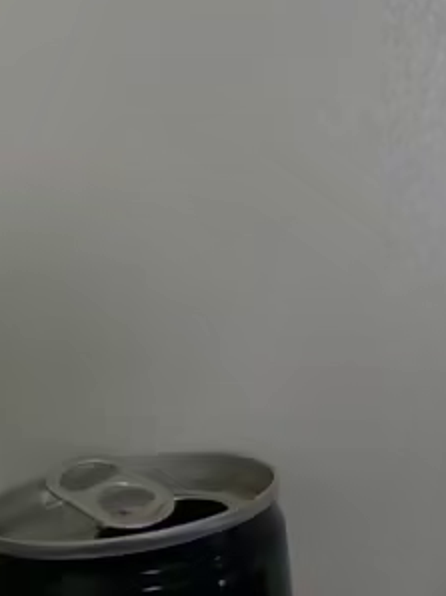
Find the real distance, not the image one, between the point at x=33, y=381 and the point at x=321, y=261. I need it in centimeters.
6.4 centimeters
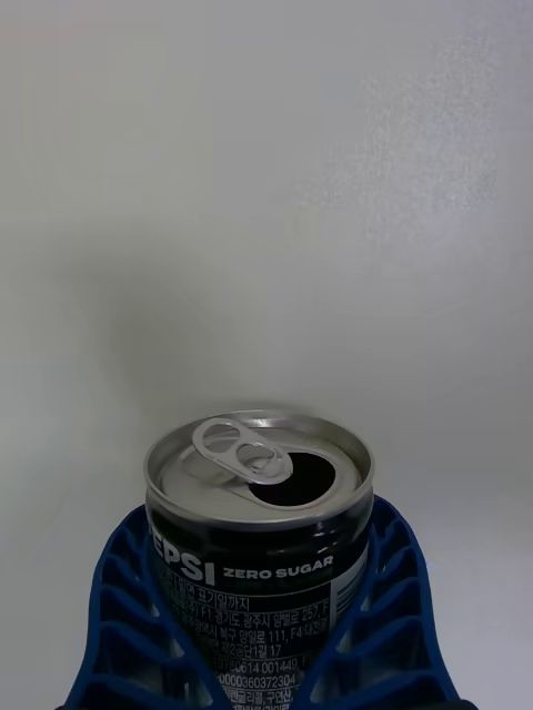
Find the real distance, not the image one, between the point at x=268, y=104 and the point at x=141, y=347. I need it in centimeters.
8.9 centimeters
